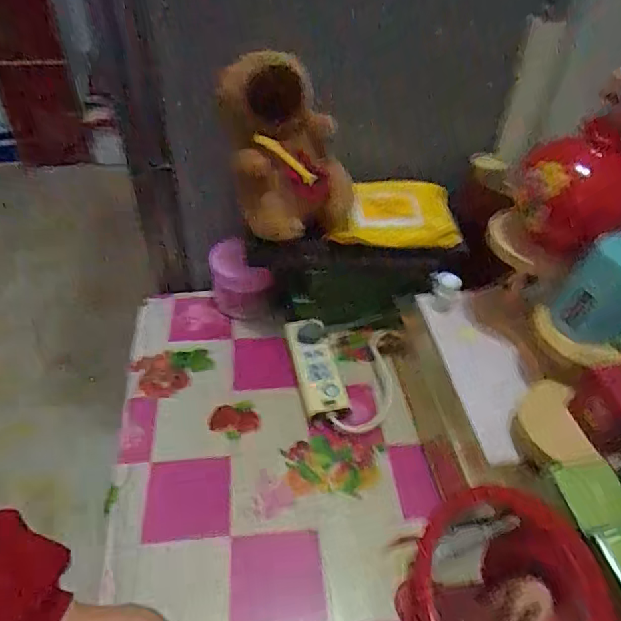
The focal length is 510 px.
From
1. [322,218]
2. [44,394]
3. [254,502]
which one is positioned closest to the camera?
[254,502]

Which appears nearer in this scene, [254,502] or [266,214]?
[254,502]

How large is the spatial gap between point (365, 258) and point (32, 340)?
494mm

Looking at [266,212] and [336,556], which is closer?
[336,556]

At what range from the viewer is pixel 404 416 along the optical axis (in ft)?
2.225

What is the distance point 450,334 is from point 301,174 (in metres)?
0.300

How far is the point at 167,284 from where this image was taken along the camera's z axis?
87.7 centimetres

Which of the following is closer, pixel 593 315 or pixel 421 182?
pixel 593 315

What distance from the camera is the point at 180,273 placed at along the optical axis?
857 millimetres

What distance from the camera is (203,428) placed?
0.830 meters

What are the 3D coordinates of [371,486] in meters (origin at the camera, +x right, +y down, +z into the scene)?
(0.073, 0.210, 0.607)

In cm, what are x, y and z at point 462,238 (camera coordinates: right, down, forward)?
(21.1, -10.0, 70.0)

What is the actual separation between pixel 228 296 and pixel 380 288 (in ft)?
0.765

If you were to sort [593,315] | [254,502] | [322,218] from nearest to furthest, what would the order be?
[593,315]
[254,502]
[322,218]

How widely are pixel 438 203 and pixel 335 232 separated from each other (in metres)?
0.148

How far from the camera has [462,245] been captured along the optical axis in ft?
2.299

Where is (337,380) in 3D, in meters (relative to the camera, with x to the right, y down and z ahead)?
(0.036, 0.093, 0.666)

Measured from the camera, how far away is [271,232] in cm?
68.6

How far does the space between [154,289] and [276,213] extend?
0.318 m

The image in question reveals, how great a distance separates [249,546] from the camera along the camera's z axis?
56.4 cm

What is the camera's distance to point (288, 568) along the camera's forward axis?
548 millimetres

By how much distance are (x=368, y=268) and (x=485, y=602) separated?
1.370 feet

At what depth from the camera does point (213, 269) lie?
2.510ft
